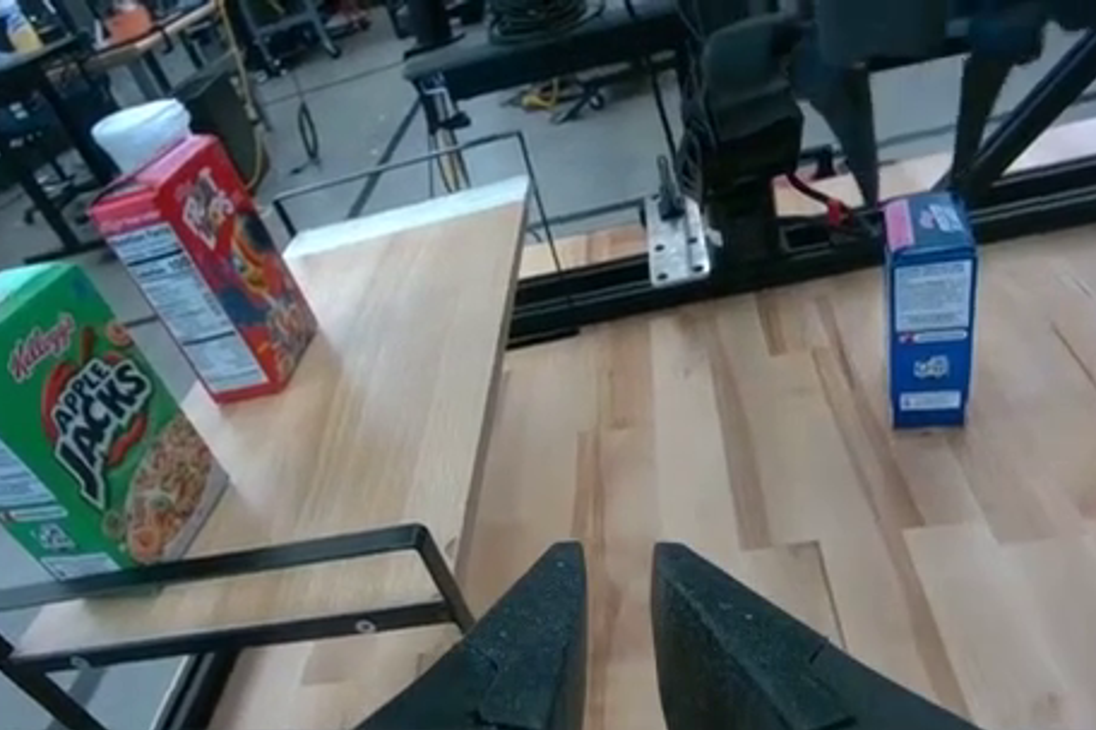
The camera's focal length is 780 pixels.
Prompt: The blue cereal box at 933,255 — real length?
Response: 13 cm

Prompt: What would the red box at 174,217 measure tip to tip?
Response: 12 cm

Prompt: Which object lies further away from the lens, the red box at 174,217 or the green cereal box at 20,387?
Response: The red box

